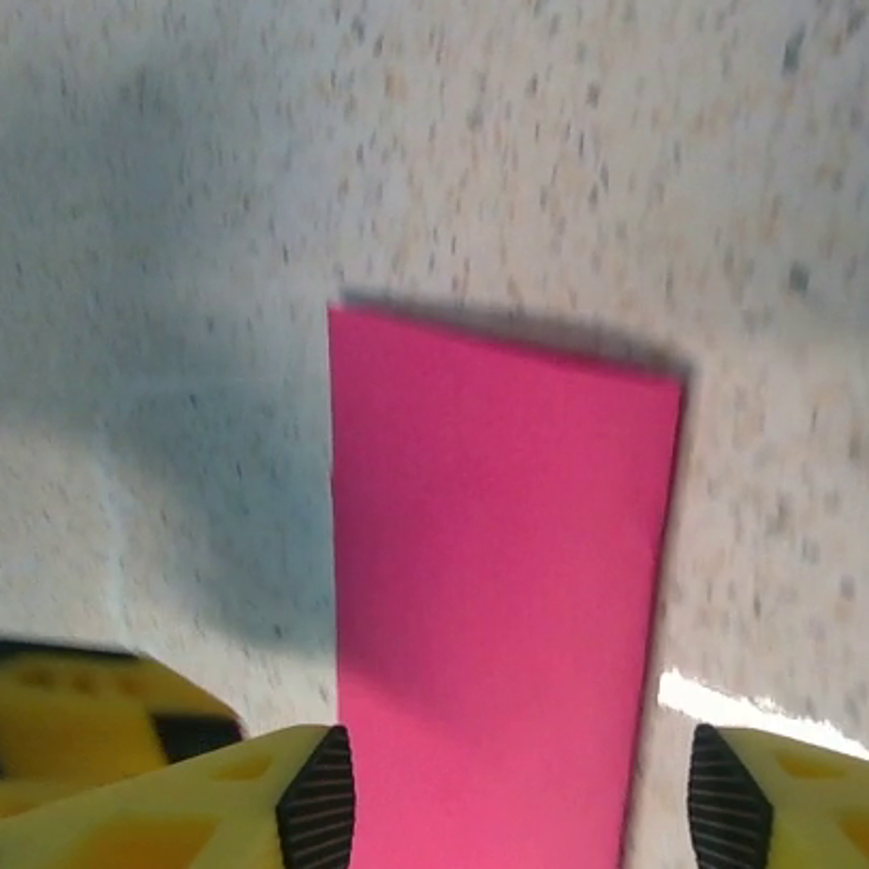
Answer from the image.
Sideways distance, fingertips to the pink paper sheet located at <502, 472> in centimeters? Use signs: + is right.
-0.3
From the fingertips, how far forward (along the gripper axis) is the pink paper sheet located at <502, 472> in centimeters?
8.5
